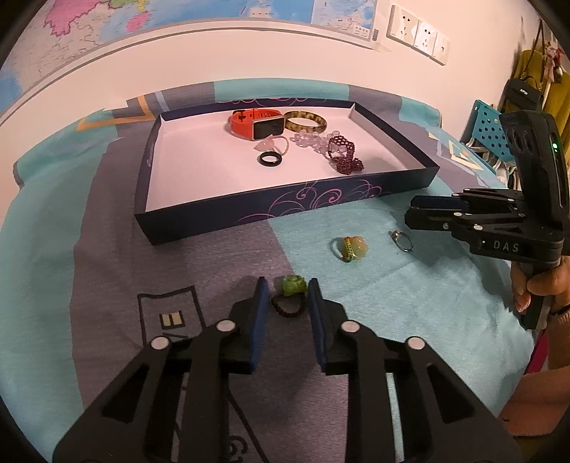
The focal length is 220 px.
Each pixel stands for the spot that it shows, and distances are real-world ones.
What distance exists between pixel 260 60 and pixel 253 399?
414 mm

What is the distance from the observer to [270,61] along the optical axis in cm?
28.5

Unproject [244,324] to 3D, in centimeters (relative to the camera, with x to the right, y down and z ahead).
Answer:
(-1.7, 3.8, 8.1)

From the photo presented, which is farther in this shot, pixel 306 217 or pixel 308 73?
pixel 308 73

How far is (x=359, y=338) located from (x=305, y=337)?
0.051 meters

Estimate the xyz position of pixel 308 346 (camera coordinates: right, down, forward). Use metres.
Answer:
(0.012, 0.065, 0.109)

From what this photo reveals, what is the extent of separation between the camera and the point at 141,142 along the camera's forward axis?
0.220 metres

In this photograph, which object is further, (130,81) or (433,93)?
(433,93)

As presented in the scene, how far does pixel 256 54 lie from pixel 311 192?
287 mm

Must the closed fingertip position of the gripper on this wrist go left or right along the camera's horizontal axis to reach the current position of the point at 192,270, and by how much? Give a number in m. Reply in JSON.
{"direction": "left", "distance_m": 0.060}

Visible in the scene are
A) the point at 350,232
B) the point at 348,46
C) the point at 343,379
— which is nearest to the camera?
the point at 343,379

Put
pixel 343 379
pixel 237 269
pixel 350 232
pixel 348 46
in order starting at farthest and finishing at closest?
pixel 348 46
pixel 350 232
pixel 237 269
pixel 343 379

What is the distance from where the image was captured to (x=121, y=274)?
11.7cm

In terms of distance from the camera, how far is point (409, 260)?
155 mm

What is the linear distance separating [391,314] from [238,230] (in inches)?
4.78

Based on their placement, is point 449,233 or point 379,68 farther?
point 379,68

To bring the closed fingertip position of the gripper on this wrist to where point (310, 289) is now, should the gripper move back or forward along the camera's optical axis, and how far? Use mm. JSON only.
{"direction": "back", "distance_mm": 18}

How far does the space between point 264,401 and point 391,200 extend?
19.9 cm

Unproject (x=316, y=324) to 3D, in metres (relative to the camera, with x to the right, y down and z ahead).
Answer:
(0.013, 0.040, 0.086)

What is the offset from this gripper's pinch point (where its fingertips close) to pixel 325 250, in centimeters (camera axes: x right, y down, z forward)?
(2.7, -2.1, 2.2)

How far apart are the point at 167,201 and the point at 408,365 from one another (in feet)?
0.621

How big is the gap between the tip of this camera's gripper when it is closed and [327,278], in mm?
28

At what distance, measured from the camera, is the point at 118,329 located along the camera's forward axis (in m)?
0.094

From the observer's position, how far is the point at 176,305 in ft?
0.371

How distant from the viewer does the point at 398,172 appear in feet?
0.584

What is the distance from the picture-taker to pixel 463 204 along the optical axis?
0.141m

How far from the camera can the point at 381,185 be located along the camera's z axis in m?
0.185
